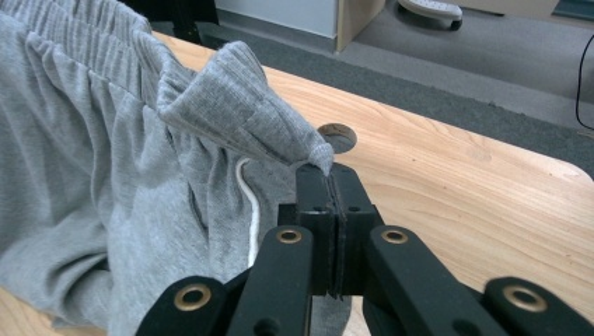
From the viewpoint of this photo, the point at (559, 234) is 10.3 inches away.
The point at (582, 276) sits 9.5 inches from the camera.
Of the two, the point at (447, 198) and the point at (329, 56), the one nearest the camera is the point at (447, 198).
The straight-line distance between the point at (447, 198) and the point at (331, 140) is 5.4 inches.
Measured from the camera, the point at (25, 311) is 9.5 inches away.
